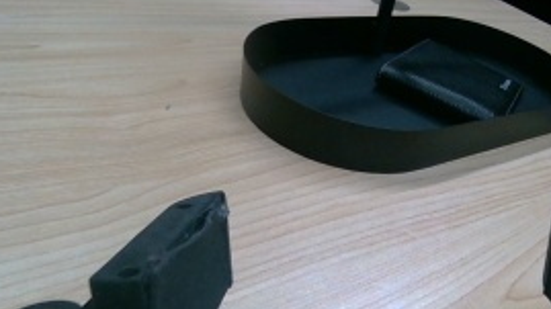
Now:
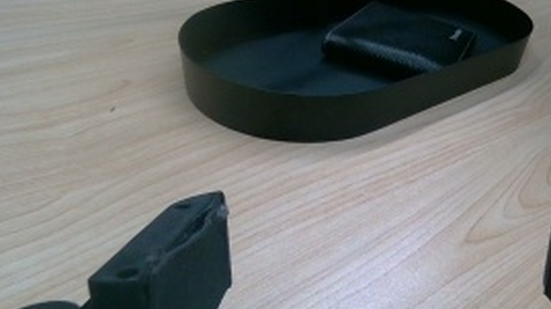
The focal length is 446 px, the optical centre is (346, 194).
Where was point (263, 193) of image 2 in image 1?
[310, 216]
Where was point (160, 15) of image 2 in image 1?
[219, 20]
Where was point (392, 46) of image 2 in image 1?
[445, 86]
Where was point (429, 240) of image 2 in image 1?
[470, 290]
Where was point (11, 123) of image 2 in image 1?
[69, 106]
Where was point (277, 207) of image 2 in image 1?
[323, 233]
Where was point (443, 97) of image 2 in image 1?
[490, 145]
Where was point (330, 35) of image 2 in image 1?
[386, 66]
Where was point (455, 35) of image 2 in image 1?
[505, 85]
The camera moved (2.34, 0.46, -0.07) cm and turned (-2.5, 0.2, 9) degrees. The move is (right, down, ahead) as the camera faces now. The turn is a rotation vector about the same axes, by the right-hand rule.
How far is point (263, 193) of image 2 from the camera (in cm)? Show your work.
Same point in image 1: (310, 216)
Lens distortion: small
Corrected for the turn = (310, 216) rotated by (2.5, -0.2, -9) degrees = (311, 202)
Shift in x = 311 - 263 = 48 px
Pixels from centre = 311 - 346 = -35 px
Depth = (focal length * move right - pixels from centre * move ahead) / shift = (446 * 2.34 - (-35) * (-0.07)) / 48 = (1043.64 - 2.45) / 48 = 1041.19 / 48 = 21.7 cm
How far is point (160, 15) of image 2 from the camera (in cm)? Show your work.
Same point in image 1: (219, 20)
Lens distortion: small
Corrected for the turn = (219, 20) rotated by (2.5, -0.2, -9) degrees = (187, 20)
Shift in x = 187 - 160 = 27 px
Pixels from centre = 187 - 346 = -159 px
Depth = (focal length * move right - pixels from centre * move ahead) / shift = (446 * 2.34 - (-159) * (-0.07)) / 27 = (1043.64 - 11.13) / 27 = 1032.51 / 27 = 38.2 cm
